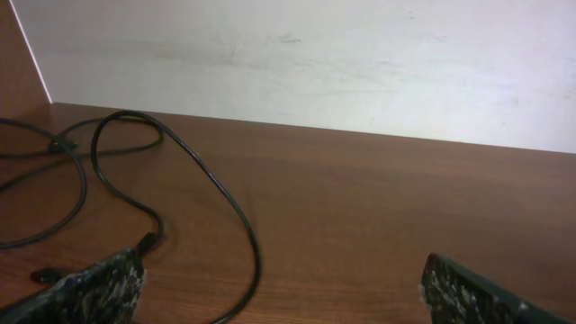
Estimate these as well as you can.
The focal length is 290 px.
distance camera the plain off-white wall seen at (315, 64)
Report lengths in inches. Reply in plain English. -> From the lens, the plain off-white wall seen at (315, 64) is about 22.1 inches away.
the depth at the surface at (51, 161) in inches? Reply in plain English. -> The camera sees the surface at (51, 161) at a depth of 17.3 inches.
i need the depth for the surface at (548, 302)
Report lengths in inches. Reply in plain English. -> The camera's distance to the surface at (548, 302) comes out to 11.5 inches.
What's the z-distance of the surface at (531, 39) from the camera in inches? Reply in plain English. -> The surface at (531, 39) is at a depth of 20.2 inches.
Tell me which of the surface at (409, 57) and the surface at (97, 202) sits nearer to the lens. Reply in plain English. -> Looking at the surface at (409, 57) and the surface at (97, 202), what sits nearer the lens is the surface at (97, 202).
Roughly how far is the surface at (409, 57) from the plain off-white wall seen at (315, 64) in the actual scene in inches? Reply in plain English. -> The actual distance between the surface at (409, 57) and the plain off-white wall seen at (315, 64) is close to 6.9 inches.
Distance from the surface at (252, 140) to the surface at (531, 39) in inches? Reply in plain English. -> The surface at (531, 39) and the surface at (252, 140) are 20.9 inches apart.
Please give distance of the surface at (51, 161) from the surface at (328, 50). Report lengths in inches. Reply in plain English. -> The 3D distance between the surface at (51, 161) and the surface at (328, 50) comes to 19.4 inches.
